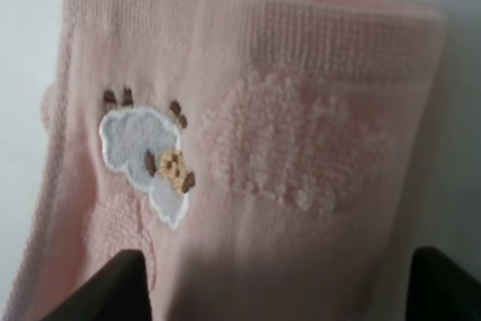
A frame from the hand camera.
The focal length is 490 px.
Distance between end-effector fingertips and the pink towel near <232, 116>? ~3.8 centimeters
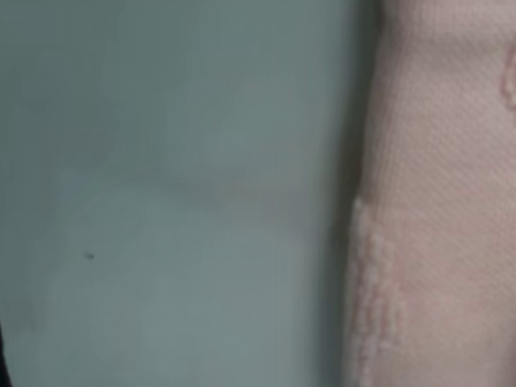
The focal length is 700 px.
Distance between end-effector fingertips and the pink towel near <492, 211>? ~4.0 centimeters
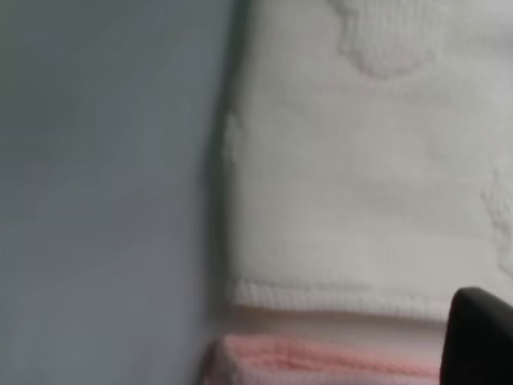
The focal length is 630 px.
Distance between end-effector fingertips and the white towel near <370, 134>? ~5.6 centimeters
